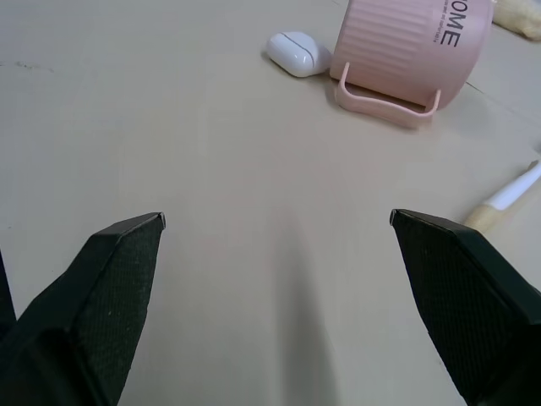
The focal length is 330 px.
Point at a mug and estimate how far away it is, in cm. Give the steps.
Position in the image: (406, 41)
Opposite edges: (331, 63), (474, 63)
Size in pixels = 474 - 331 = 143 px
Real size: about 9.9 cm
Distance = focal length * real size / size in pixels = 330 * 9.9 / 143 = 22.8 cm
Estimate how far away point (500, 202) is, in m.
0.20
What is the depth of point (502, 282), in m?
0.06
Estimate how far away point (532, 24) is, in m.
0.45
